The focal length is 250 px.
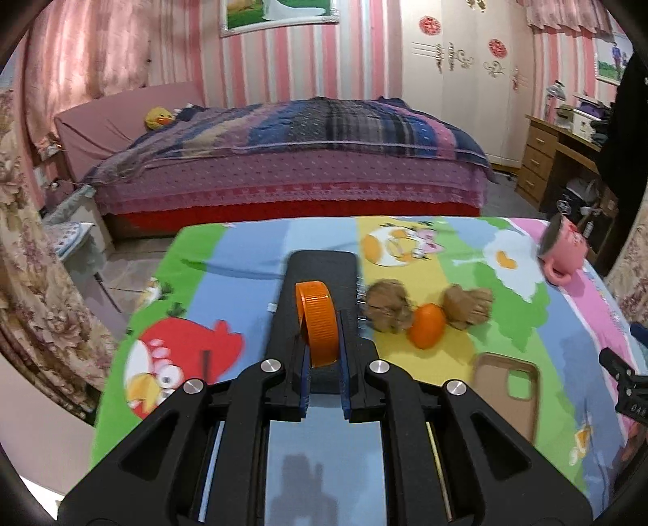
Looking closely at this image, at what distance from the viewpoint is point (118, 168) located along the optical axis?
92.3 centimetres

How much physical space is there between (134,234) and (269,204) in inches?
35.08

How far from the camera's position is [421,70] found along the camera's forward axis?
163.2 cm

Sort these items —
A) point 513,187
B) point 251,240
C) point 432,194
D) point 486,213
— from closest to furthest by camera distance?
point 251,240 < point 432,194 < point 486,213 < point 513,187

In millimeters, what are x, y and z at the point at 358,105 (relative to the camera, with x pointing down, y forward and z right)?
(-977, 1391, 221)

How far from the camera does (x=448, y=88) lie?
169.8 cm

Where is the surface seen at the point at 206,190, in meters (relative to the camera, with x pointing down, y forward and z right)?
(-0.294, 0.982, -0.511)

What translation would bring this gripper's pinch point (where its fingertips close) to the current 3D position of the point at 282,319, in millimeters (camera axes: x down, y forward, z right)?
(19, 81, -36)

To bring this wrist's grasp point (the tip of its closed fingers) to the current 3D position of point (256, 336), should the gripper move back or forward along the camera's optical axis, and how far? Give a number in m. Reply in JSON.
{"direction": "forward", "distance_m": 0.085}

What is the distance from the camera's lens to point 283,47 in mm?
1973

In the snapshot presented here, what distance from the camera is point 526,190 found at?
1.576 meters

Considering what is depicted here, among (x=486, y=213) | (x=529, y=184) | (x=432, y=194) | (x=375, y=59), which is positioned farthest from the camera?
(x=375, y=59)

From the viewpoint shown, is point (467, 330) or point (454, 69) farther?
point (454, 69)

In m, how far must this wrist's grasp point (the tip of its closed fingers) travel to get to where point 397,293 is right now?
0.092

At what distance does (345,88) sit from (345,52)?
44.0cm

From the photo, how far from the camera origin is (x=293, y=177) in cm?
95.0

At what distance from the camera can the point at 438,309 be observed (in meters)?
0.202

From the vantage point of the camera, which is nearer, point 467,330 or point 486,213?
point 467,330

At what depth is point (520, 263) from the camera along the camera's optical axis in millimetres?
273

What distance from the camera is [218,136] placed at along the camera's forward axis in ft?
2.995

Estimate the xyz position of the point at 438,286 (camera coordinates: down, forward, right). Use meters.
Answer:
(0.031, 0.252, 0.125)

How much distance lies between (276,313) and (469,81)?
2618 millimetres

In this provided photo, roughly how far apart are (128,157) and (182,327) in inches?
52.18

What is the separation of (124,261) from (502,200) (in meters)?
2.615

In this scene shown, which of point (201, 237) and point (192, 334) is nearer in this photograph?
point (192, 334)

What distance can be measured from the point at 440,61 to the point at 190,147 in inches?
85.21

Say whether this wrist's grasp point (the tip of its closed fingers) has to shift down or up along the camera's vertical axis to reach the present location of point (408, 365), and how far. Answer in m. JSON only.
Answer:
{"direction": "down", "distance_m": 0.055}
